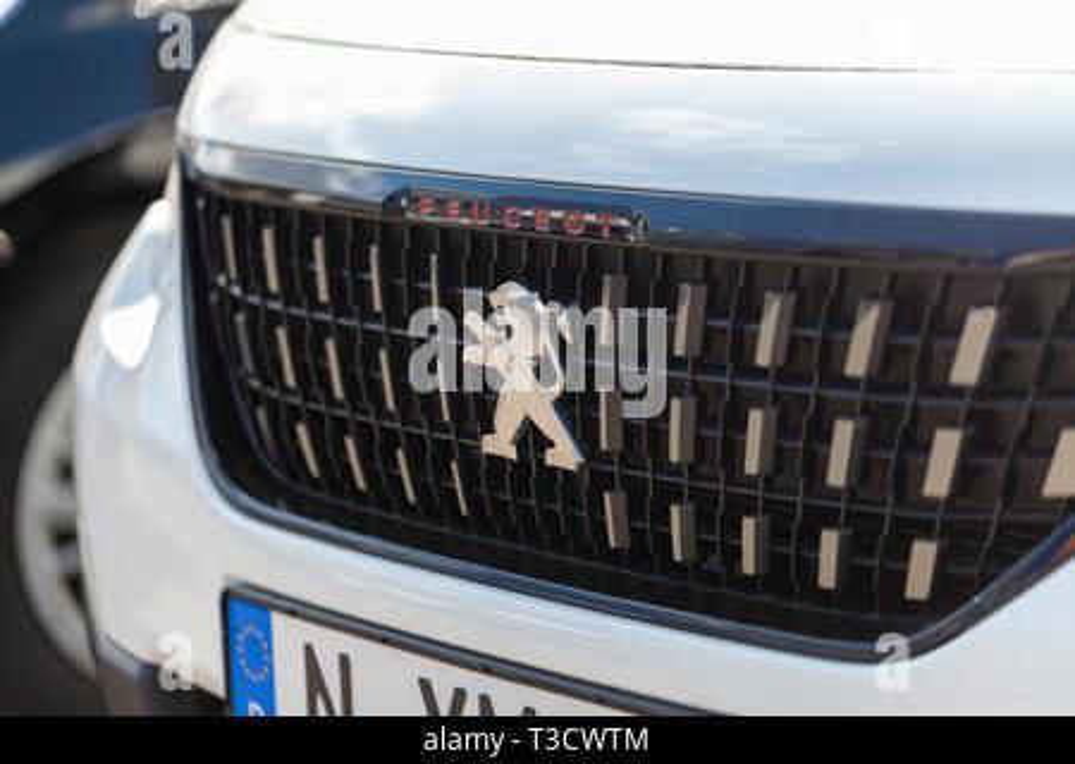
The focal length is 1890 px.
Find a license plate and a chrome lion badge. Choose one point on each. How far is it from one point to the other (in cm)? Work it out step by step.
License plate: at (378, 672), depth ≈ 127.4 cm
Chrome lion badge: at (521, 371), depth ≈ 118.9 cm
Difference in the image plane ≈ 22.4 cm
Depth difference = 127.4 - 118.9 = 8.5 cm
Straight-line distance = sqrt(difference in the image plane^2 + depth difference^2) = sqrt(22.4^2 + 8.5^2) = 24.0 cm
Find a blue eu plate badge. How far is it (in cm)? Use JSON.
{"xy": [252, 660], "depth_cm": 133.0}
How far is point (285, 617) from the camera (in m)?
1.30
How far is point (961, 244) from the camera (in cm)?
105.7
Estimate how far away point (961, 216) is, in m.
1.05
